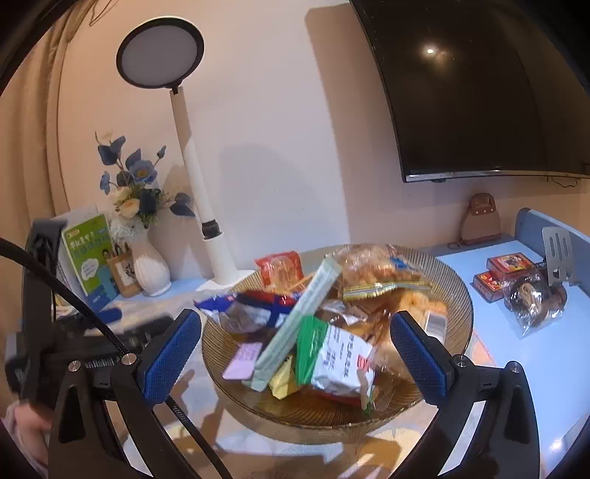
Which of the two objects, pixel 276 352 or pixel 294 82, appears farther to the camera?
pixel 294 82

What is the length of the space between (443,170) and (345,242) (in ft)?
0.770

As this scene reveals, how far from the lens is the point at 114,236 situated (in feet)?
1.365

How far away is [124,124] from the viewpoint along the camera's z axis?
0.425 meters

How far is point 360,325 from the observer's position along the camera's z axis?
18.9 centimetres

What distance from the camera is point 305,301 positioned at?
0.188 metres

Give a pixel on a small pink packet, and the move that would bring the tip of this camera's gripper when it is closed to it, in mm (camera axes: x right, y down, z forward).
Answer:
[240,355], offset (-46, 63, 52)

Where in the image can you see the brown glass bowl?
[462,294]

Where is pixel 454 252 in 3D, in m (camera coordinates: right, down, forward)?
(0.321, 0.015, 0.364)

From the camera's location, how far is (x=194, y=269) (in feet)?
1.764

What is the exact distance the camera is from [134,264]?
1.512 feet

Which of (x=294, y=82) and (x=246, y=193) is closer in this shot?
(x=294, y=82)

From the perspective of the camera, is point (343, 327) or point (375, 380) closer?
point (375, 380)

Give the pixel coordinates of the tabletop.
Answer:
(545, 368)

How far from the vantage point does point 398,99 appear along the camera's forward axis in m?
0.251

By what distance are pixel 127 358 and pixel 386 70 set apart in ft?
1.308

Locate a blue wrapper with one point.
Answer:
(236, 301)

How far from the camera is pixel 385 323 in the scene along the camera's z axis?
0.189 metres

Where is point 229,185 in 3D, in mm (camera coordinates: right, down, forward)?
(-129, -123, 447)

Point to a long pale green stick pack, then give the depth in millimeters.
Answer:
[297,315], 183 millimeters

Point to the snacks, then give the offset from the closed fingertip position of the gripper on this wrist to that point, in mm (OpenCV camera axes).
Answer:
(331,313), offset (35, 27, 70)

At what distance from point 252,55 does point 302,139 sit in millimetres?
221

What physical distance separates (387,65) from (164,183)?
516mm
